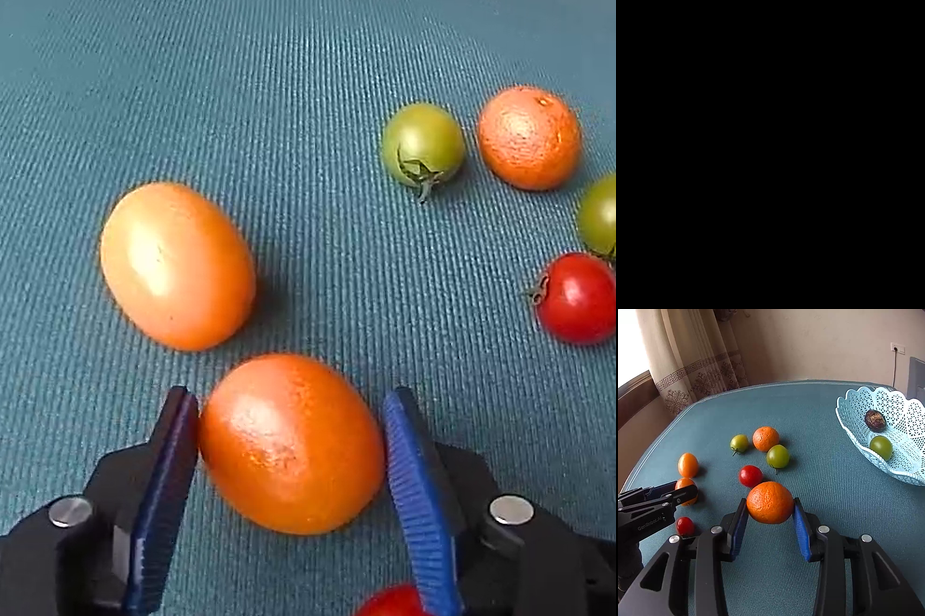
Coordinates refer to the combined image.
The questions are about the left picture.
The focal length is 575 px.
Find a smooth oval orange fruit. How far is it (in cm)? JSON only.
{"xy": [290, 442], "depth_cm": 11.0}
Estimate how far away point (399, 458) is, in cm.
10.6
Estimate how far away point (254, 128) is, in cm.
20.6
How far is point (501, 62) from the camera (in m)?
0.26
